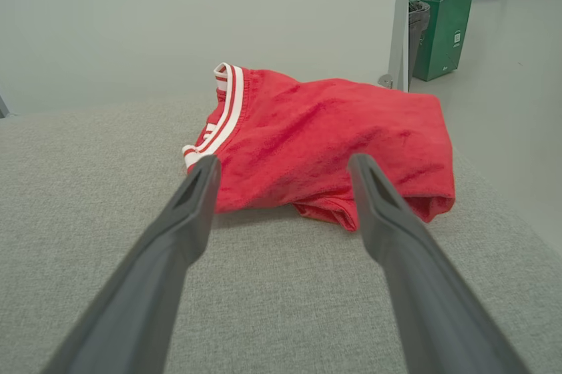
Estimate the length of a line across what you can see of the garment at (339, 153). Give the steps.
Physical span: about 18.9 cm
Endpoints: (200, 134), (452, 169)
Apparent span = sqrt((452 - 200)^2 + (169 - 134)^2) = 254 px
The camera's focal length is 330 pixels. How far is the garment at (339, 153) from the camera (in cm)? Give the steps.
Depth = focal length * physical span / apparent span = 330 * 18.9 / 254 = 24.6 cm
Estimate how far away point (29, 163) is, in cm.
32.9
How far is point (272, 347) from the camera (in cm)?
17.7
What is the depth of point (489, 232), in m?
0.223
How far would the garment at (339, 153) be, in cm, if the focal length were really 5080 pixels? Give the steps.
Depth = focal length * physical span / apparent span = 5080 * 18.9 / 254 = 378.0 cm
